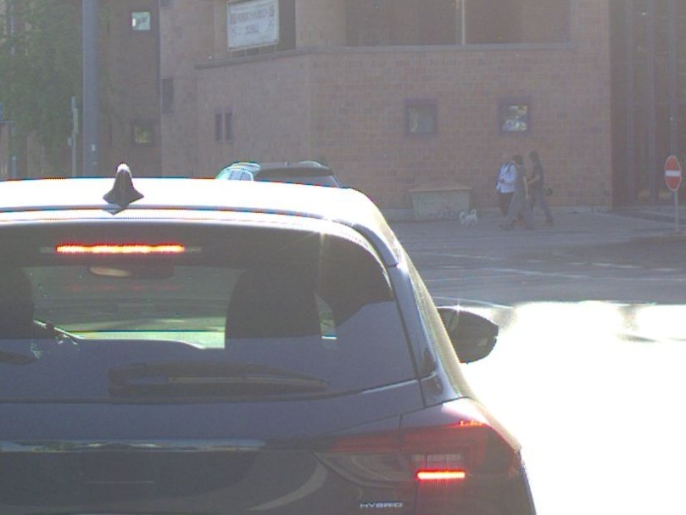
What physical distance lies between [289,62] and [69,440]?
2912 inches

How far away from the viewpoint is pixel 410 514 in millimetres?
5419

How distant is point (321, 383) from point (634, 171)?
6980cm

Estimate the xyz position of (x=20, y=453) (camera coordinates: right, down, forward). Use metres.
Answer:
(-0.59, 0.36, 5.34)

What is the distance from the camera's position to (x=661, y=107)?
7507 cm

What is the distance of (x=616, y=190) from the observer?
74688 mm

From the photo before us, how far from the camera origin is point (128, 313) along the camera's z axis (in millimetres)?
5676

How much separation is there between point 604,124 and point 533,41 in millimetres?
2755

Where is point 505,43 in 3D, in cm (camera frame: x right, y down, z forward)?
(419, -545, 7455)

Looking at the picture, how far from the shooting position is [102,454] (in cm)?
526

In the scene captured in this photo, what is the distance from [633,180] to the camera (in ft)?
245

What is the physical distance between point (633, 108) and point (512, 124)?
3109mm

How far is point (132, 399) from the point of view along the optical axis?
5422mm

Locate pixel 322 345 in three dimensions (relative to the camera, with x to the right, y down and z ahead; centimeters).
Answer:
(-4, 17, 561)

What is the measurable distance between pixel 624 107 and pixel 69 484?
69.8 metres

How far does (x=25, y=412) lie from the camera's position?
17.8ft

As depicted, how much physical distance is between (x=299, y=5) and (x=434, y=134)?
627cm

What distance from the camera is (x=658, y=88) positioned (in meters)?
75.0
